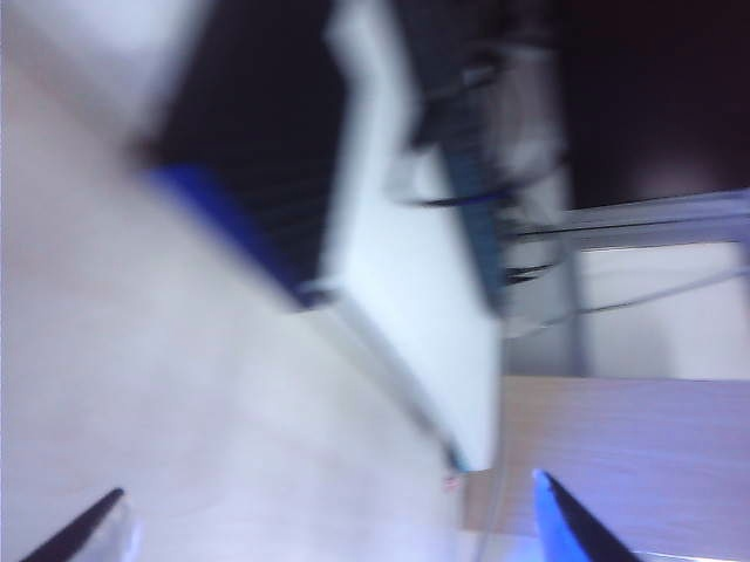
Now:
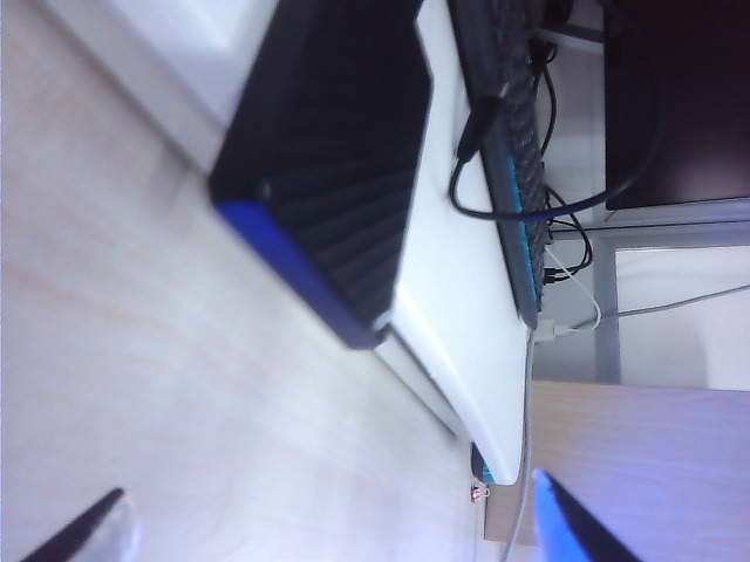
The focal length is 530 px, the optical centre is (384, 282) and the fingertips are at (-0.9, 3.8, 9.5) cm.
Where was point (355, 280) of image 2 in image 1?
[300, 240]
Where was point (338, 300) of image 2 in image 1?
[283, 254]
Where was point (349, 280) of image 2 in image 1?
[294, 239]
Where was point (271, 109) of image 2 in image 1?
[208, 94]
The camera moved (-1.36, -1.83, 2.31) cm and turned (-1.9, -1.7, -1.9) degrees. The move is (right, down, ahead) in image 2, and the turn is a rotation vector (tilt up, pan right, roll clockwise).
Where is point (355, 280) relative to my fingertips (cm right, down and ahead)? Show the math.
In image 1: (300, 240)
Lens distortion: small
With the camera's turn undone = (300, 240) rotated by (1.9, 1.7, 1.9) degrees = (318, 220)
Parallax in y = 220 - 280 = -60 px
Pixels from centre = 220 - 282 = -62 px
Depth = (focal length * move down - pixels from centre * move ahead) / parallax = (530 * (-1.83) - (-62) * 2.31) / (-60) = (-969.9 - (-143.22)) / (-60) = -826.68 / (-60) = 13.8 cm
Right of the camera = (x - centre x) * depth / focal length = (355 - 384) * 13.8 / 530 = -0.8 cm
Down from the camera = (y - centre y) * depth / focal length = (280 - 282) * 13.8 / 530 = -0.1 cm
From the fingertips = (right, down, depth) - fingertips = (-0.8, -0.1, 13.8) - (-0.9, 3.8, 9.5) = (0.1, -3.9, 4.3) cm
Between the fingers? no
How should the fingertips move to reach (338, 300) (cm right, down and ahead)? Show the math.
In image 1: (283, 254)
Lens distortion: small
With the camera's turn undone = (283, 254) rotated by (1.9, 1.7, 1.9) degrees = (300, 233)
Parallax in y = 233 - 300 = -67 px
Pixels from centre = 233 - 282 = -49 px
Depth = (focal length * move down - pixels from centre * move ahead) / parallax = (530 * (-1.83) - (-49) * 2.31) / (-67) = (-969.9 - (-113.19)) / (-67) = -856.71 / (-67) = 12.8 cm
Right of the camera = (x - centre x) * depth / focal length = (338 - 384) * 12.8 / 530 = -1.1 cm
Down from the camera = (y - centre y) * depth / focal length = (300 - 282) * 12.8 / 530 = 0.4 cm
From the fingertips = (right, down, depth) - fingertips = (-1.1, 0.4, 12.8) - (-0.9, 3.8, 9.5) = (-0.2, -3.4, 3.3) cm
Between the fingers? no
